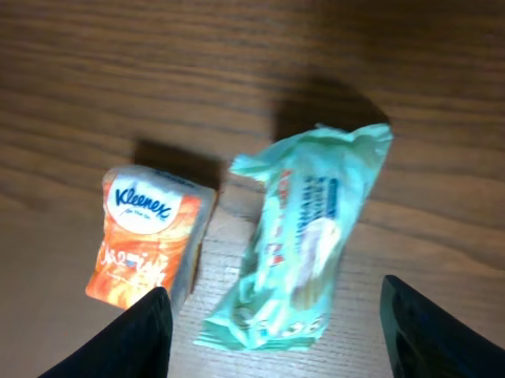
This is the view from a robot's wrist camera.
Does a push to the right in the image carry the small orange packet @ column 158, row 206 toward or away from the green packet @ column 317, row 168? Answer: Toward.
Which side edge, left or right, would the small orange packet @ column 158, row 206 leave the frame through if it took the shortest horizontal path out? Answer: Left.
